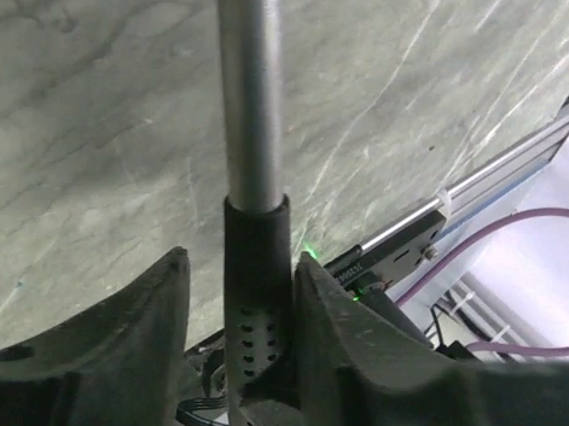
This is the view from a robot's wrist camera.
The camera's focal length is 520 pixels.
### Distance of the spot at pixel 486,13 from camera < 50 cm?
yes

### Say which is more distant from the camera: the spot at pixel 562,334 or the steel shaft @ 249,48.
spot at pixel 562,334

### Estimate depth: the spot at pixel 219,281. Answer in cm. Leave out the unit.
23.7

### What's the camera depth reading for the spot at pixel 74,57? Answer in cm. Leave out the unit.
11.2

### Camera distance of the spot at pixel 92,395? Answer in cm. Leave out the unit.
6.7

### Distance of the spot at pixel 541,167 from the lens? Answer in cm. Leave out the unit.
50.9

